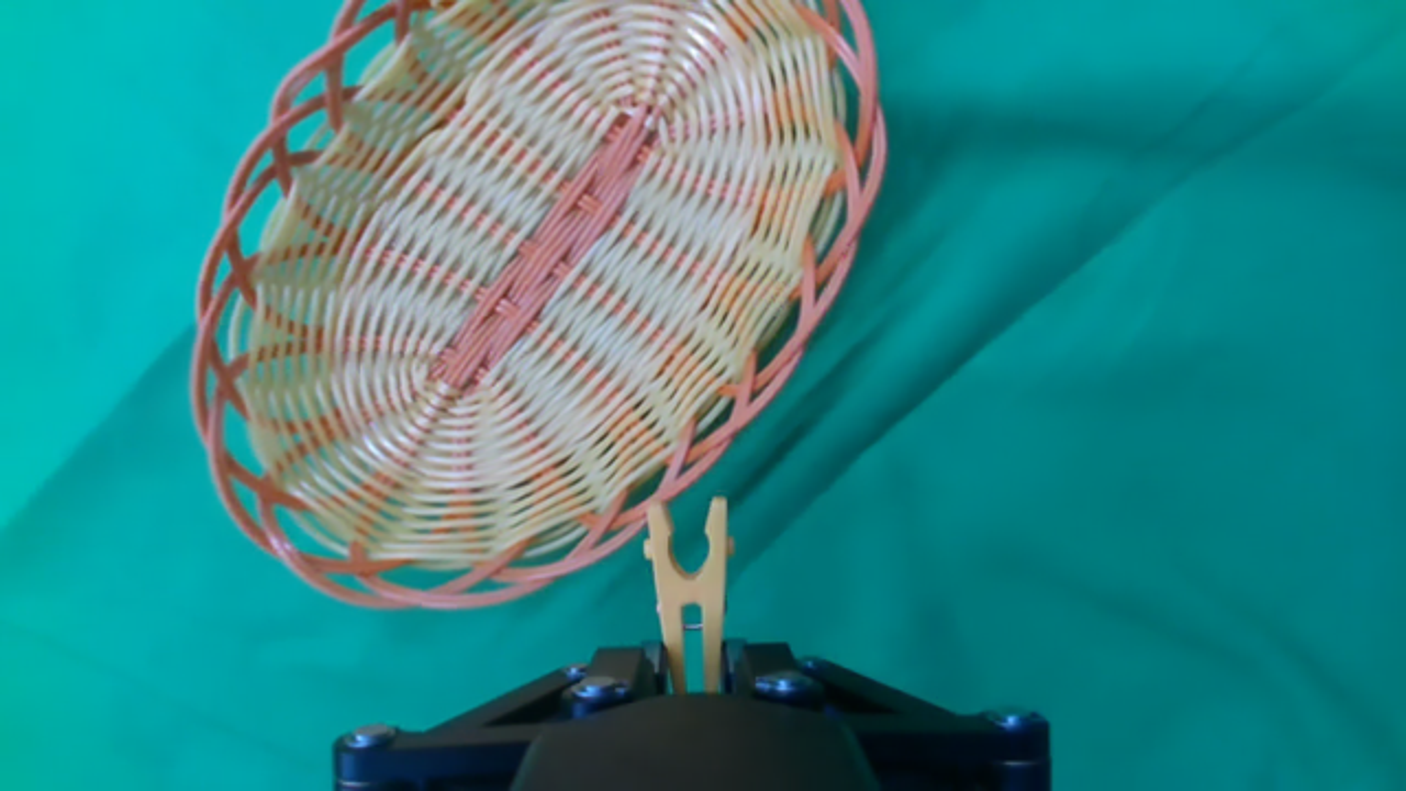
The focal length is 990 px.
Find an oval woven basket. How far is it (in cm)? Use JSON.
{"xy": [530, 260], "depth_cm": 29.3}
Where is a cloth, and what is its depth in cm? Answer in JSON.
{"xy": [1062, 475], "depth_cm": 30.5}
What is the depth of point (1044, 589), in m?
0.312
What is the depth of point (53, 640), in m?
0.326
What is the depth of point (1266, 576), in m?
0.309
